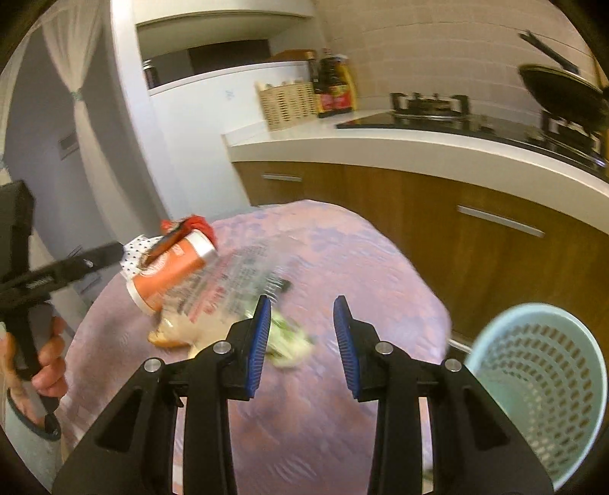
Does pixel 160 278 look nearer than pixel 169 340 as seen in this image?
No

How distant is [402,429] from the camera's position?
0.04 meters

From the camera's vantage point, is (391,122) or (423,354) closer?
(423,354)

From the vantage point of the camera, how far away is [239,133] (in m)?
0.64

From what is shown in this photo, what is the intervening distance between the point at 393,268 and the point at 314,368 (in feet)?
0.45

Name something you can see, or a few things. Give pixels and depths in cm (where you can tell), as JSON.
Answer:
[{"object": "kitchen counter", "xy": [380, 145], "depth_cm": 32.4}, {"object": "clear bag", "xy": [228, 282]}, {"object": "pale blue perforated basket", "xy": [540, 385]}, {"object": "cup", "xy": [171, 270], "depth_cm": 23.3}, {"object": "green-white crumpled scrap", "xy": [291, 345], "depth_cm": 17.6}]

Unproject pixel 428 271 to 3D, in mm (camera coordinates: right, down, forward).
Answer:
(240, 45, 407)

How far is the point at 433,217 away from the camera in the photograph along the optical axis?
1.118 feet

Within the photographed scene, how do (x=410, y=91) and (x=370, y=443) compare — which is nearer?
(x=370, y=443)

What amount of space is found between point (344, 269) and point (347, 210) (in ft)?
0.49

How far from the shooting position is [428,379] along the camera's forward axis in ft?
0.21

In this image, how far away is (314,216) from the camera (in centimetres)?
37.0

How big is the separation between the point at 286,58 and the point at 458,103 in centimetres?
67.2

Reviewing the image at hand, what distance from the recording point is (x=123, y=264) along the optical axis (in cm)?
27.7

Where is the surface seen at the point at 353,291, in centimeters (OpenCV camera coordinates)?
(5.1, 4.4, 23.6)

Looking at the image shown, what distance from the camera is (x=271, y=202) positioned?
0.66 metres

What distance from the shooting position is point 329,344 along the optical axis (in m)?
0.20

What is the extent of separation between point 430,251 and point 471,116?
38.9cm
